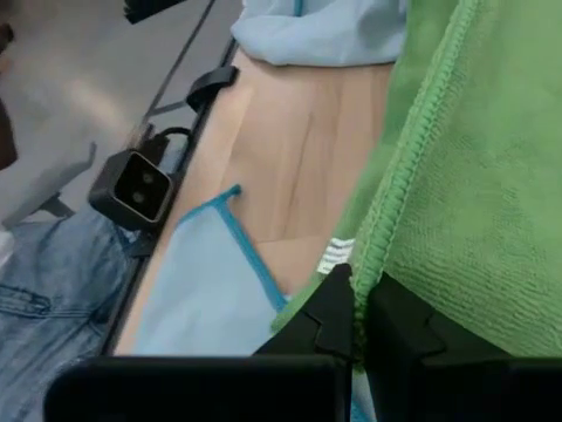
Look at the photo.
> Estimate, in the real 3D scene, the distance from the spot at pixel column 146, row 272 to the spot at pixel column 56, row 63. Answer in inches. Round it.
approx. 156 inches
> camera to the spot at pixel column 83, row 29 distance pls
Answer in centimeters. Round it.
approx. 373 centimeters
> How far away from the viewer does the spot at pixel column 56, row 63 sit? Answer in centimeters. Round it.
approx. 351 centimeters
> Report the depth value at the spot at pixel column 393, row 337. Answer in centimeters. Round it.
approx. 7 centimeters
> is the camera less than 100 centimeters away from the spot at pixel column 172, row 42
no
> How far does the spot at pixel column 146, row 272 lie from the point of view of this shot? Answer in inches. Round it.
approx. 11 inches
